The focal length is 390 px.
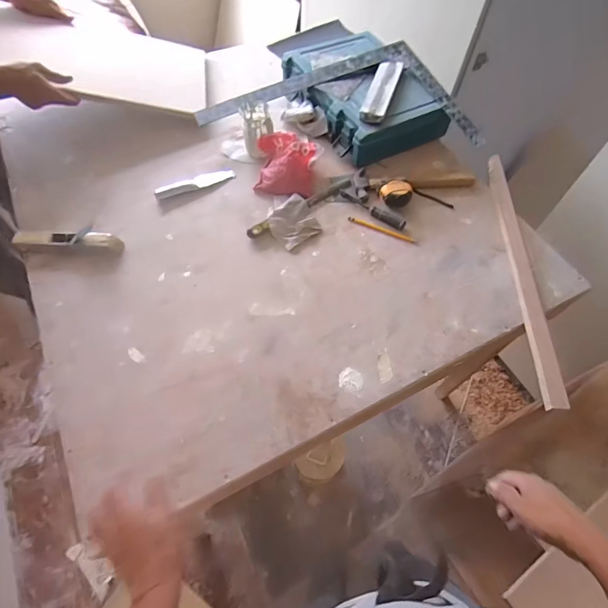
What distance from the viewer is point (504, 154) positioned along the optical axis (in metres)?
1.307

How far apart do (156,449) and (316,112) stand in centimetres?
88.7

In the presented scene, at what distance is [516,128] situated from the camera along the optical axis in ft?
4.009

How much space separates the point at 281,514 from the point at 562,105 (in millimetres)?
1468

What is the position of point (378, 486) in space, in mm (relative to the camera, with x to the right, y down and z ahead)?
(253, 624, 1332)

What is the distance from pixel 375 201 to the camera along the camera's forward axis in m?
0.919

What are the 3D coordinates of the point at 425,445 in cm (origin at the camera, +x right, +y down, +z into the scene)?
(43.6, 50.5, 139.9)

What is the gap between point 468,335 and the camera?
76.5 centimetres

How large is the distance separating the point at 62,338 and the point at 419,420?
1179 millimetres

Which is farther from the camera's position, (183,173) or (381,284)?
(183,173)

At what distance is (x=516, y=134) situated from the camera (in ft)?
4.049

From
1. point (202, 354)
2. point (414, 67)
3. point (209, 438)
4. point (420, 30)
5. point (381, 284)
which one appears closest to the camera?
point (209, 438)

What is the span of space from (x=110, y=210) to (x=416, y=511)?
4.108ft

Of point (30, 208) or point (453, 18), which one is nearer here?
point (30, 208)

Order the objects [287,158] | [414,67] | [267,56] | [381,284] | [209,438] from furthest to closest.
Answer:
[267,56] → [414,67] → [287,158] → [381,284] → [209,438]

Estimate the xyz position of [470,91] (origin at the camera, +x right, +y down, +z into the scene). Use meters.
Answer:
(0.545, -0.698, 1.283)

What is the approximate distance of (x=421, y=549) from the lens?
122.8 cm

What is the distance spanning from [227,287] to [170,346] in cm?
16.3

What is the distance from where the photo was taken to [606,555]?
16.17 inches

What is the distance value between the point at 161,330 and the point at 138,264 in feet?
0.550

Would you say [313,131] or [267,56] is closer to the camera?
[313,131]

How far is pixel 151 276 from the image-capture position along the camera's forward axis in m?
0.813

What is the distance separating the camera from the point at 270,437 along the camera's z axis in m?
0.657
